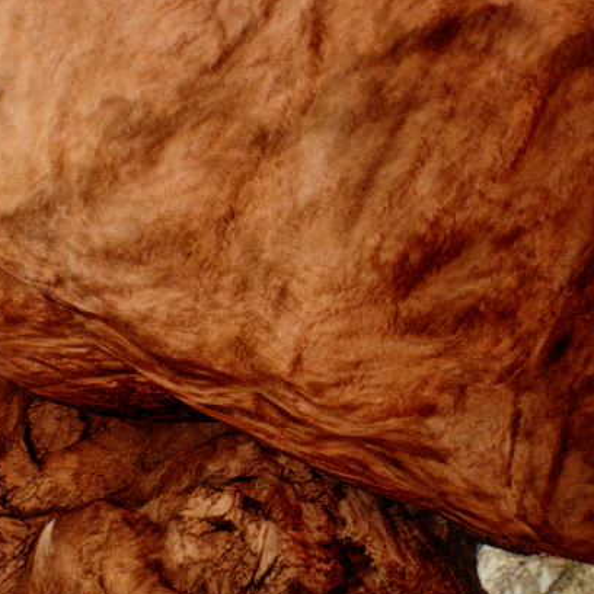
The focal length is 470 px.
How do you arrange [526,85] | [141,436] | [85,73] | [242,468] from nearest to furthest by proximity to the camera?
[526,85]
[85,73]
[242,468]
[141,436]

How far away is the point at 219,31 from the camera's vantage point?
621cm

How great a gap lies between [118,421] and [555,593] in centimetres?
2880

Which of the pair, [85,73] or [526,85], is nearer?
[526,85]

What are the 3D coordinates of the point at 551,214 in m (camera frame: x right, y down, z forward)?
(3.35, -1.07, 6.22)

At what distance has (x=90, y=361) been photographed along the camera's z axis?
40.8ft

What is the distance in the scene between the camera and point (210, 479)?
13.5 meters

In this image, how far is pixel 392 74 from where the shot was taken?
6169 millimetres

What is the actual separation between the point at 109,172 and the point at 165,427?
43.8 ft

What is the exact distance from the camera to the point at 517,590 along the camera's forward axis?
3154cm

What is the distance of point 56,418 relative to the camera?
1707 centimetres

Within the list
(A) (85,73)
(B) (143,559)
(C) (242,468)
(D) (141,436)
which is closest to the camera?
(A) (85,73)

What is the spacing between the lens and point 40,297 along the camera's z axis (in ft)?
31.0

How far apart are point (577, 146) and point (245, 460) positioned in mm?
11853

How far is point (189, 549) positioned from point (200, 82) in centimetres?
1081

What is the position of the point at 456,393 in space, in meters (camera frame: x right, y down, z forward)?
(2.55, 1.56, 7.45)

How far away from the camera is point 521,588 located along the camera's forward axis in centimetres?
3125

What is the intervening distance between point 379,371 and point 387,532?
346 inches

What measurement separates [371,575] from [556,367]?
8.43 meters

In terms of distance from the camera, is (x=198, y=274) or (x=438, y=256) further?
(x=198, y=274)

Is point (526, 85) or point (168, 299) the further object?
point (168, 299)

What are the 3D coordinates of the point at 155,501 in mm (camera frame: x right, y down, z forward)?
(-4183, 6036, 13470)

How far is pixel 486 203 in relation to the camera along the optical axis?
5.98 m
